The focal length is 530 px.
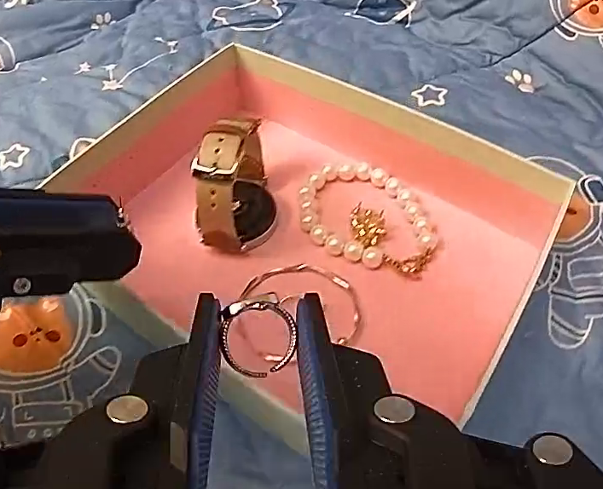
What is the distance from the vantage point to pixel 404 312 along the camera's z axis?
0.760ft

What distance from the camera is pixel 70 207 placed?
5.90 inches

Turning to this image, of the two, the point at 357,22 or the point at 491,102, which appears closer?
the point at 491,102

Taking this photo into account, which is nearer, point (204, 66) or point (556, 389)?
point (556, 389)

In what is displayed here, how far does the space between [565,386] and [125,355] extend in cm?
19.1

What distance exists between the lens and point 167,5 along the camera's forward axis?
0.375 meters

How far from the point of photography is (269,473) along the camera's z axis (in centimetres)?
18.8

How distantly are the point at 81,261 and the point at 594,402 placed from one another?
8.28 inches

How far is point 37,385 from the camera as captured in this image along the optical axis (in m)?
0.204

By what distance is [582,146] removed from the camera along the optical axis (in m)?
0.288

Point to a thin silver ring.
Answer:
(258,336)

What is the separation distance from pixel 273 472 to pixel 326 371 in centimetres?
11.4

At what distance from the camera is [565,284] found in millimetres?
234

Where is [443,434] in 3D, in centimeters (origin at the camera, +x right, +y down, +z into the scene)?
(2.3, 3.1, 7.9)

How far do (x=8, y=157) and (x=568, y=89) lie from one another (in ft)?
1.200

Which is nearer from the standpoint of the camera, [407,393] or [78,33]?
[407,393]

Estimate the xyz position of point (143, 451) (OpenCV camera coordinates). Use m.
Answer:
(-0.024, 0.033, 0.076)

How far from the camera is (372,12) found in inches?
14.72
